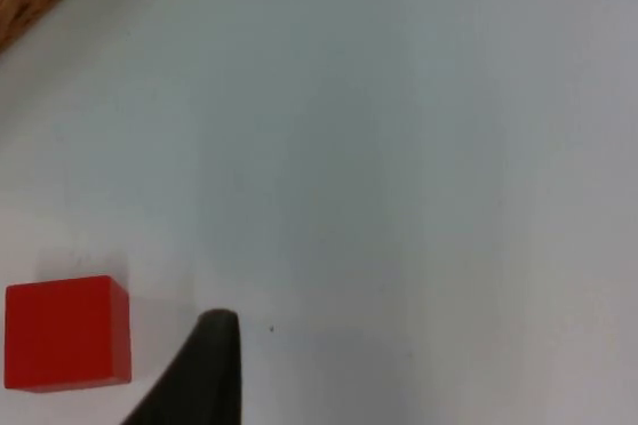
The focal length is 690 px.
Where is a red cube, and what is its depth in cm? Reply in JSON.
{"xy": [68, 330], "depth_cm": 32.4}
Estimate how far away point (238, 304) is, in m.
0.38
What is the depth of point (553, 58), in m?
0.43
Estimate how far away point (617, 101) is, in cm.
42.2
